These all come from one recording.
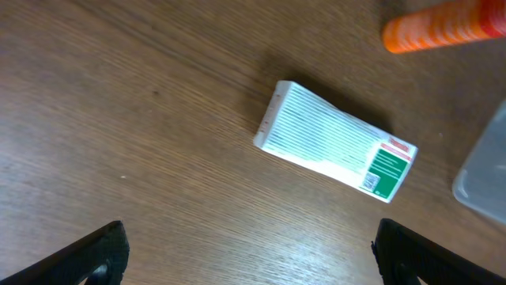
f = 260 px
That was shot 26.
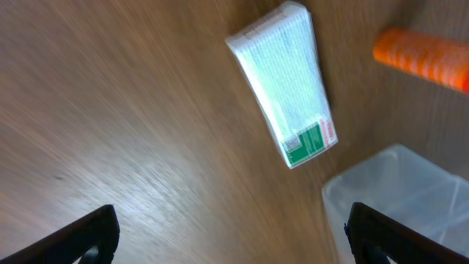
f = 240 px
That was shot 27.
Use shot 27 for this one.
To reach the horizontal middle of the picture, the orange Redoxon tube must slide left.
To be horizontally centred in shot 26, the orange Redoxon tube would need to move left.
